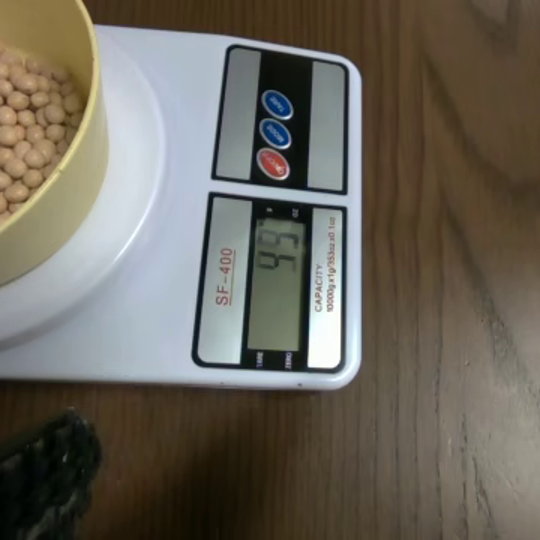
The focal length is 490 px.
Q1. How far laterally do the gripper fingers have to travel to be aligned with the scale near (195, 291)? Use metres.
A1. 0.049 m left

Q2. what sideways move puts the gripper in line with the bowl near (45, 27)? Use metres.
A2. 0.099 m left

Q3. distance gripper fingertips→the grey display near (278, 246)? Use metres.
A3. 0.108 m

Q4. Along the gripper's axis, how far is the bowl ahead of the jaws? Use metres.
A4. 0.117 m

